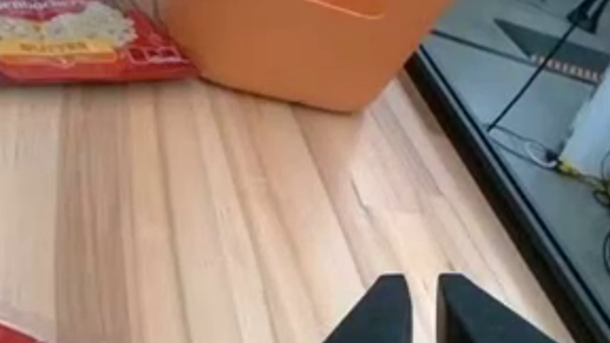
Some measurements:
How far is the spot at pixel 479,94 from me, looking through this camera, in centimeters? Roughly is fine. Estimated at 299 centimeters.
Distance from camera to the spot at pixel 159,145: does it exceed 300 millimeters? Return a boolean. true
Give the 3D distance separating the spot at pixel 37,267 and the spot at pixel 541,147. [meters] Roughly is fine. My estimate is 2.81 meters.
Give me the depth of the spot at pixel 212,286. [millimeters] The spot at pixel 212,286 sits about 306 millimeters away.
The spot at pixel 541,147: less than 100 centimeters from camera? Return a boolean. false
